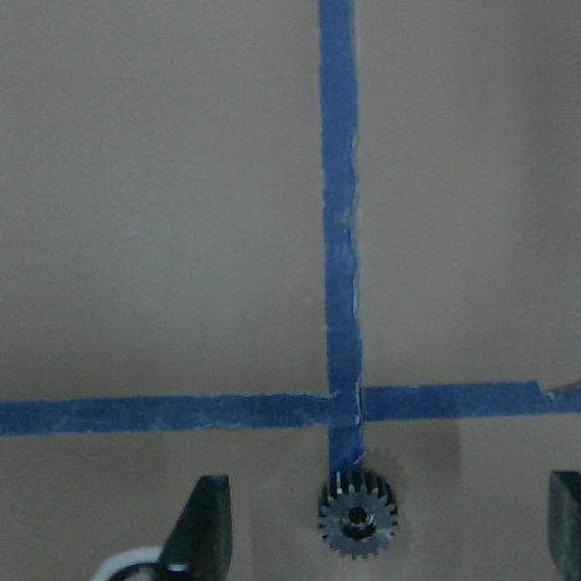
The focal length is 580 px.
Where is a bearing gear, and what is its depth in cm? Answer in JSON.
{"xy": [358, 519], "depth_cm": 16.1}
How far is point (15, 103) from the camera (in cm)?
15.2
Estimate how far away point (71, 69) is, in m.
0.152
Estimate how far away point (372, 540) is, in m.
0.161
